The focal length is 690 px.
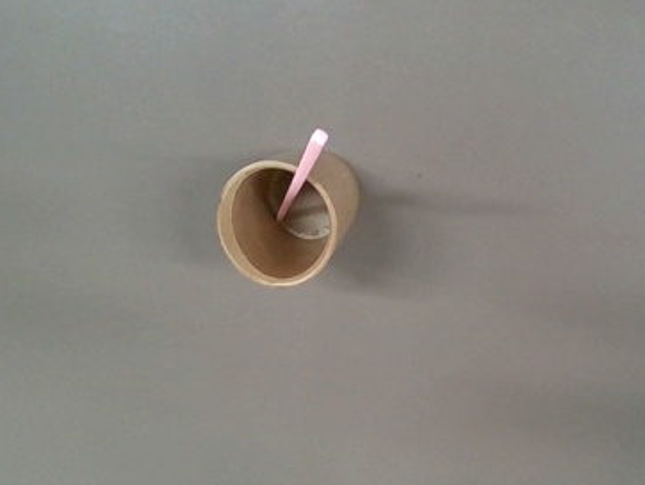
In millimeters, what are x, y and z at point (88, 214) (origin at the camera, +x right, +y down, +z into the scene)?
(-195, -22, 610)

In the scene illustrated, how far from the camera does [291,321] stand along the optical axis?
0.602m

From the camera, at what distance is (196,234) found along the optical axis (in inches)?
23.55

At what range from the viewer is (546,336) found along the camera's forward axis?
0.567 metres

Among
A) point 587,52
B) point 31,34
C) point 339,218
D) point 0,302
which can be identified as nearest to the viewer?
point 339,218

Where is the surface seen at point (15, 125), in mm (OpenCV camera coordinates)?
(-248, -94, 603)

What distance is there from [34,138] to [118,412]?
0.819 feet

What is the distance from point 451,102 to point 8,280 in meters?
0.412

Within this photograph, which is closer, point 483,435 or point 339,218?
point 339,218

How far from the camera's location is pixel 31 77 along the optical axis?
59.2cm

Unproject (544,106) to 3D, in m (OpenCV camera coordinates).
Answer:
(0.173, -0.107, 0.528)

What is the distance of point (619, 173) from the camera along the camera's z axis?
0.529m

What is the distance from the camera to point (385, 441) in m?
0.613

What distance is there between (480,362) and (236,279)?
0.727ft

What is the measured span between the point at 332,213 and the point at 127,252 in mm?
241

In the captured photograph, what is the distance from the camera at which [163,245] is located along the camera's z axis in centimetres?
60.5

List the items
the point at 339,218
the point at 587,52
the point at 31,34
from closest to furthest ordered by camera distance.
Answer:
the point at 339,218 < the point at 587,52 < the point at 31,34

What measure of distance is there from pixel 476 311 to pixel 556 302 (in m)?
0.068

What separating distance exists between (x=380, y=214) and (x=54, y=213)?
27.6cm

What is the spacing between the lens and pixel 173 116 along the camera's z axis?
58.0cm

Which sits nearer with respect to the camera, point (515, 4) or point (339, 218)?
point (339, 218)

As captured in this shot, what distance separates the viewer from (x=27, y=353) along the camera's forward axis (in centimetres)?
64.9

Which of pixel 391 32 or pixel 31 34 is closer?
pixel 391 32
